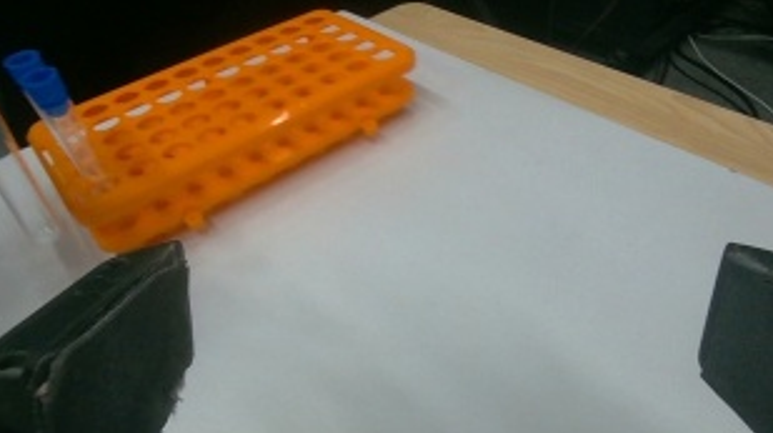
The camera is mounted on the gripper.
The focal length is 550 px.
Question: Give the true size of the orange rack at x=203, y=128 along its longest axis. Report lengths in cm. A rough figure will do.
Answer: 23 centimetres

Question: Identify whichever of the blue cap at x=41, y=83 and the orange rack at x=203, y=128 lies farther from the camera.
Answer: the orange rack

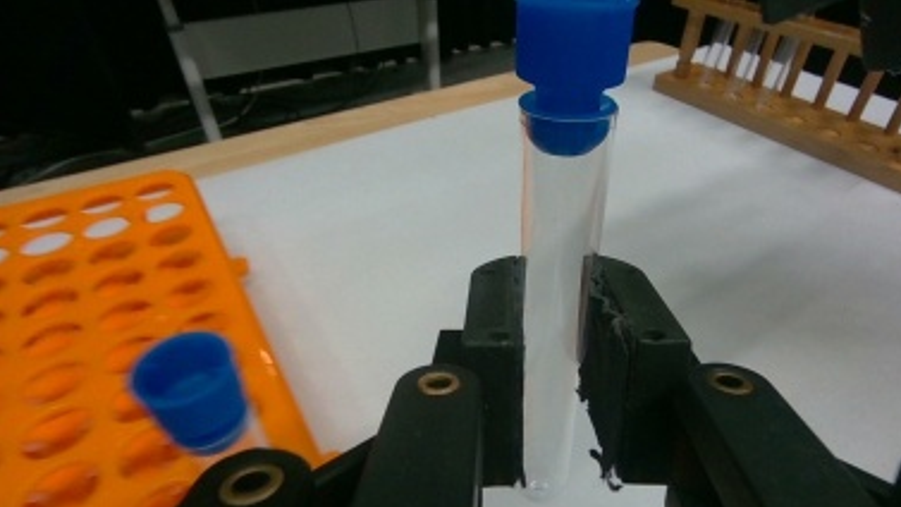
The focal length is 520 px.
Question: Identify whichever of the blue-capped tube at x=572, y=39 and the orange rack at x=118, y=273 lies farther from the camera.
Answer: the orange rack

